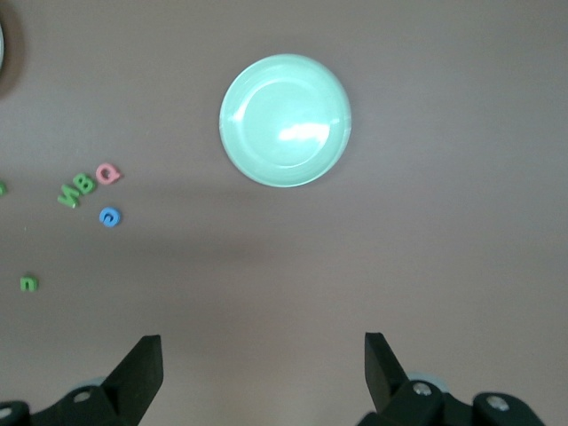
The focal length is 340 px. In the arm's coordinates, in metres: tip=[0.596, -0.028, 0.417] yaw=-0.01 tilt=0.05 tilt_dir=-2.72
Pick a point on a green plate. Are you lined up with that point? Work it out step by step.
Green plate: at (285, 119)
Spot straight below the gripper: (288, 216)
Gap right in the image ≈ -0.003 m
Gap up in the image ≈ 0.157 m
Image right, in the arm's axes = (cos(yaw), sin(yaw)) = (cos(-0.01), sin(-0.01)) = (1.000, -0.010)
Image up, in the arm's axes = (-sin(yaw), cos(yaw)) = (0.010, 1.000)
Move = gap right * image right + gap up * image up = -0.003 * (1.000, -0.010) + 0.157 * (0.010, 1.000) = (-0.001, 0.157) m
Target = tip + move = (0.596, -0.028) + (-0.001, 0.157) = (0.595, 0.129) m
Distance to move = sqrt((-0.001)^2 + 0.157^2) = 0.157 m
Lined up (within 0.02 m)? 0.157 >= 0.02, so no
